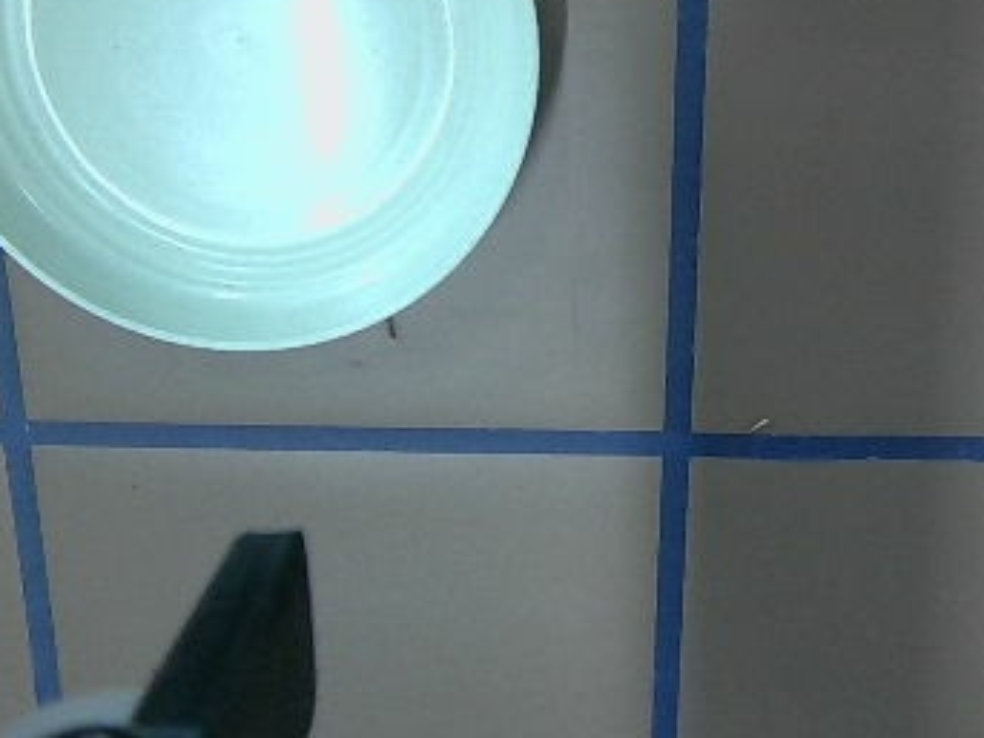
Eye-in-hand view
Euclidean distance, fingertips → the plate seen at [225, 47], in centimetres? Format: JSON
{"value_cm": 31.8}
